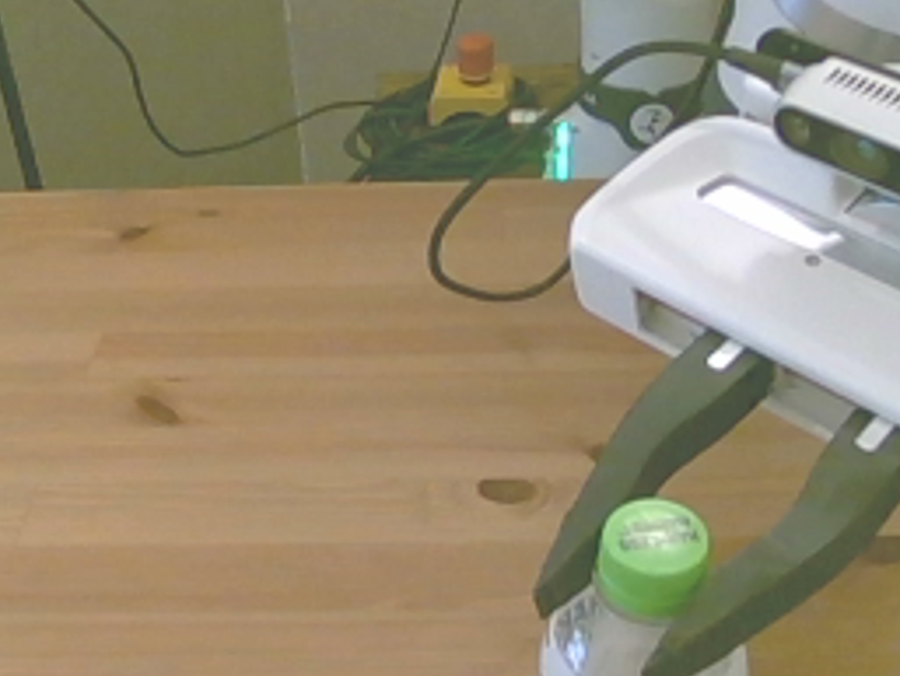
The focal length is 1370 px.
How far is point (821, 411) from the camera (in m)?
0.416
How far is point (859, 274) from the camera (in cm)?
41.3
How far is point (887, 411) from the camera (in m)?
0.380
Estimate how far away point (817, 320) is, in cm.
40.3
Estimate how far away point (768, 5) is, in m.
0.502
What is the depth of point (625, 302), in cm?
44.7
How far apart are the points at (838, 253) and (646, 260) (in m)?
0.059
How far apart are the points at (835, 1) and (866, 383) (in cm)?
15.5
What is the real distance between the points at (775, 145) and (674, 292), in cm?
6.4
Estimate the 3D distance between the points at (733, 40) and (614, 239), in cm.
13.6
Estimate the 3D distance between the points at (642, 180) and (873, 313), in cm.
9.3
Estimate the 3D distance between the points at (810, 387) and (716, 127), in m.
0.098
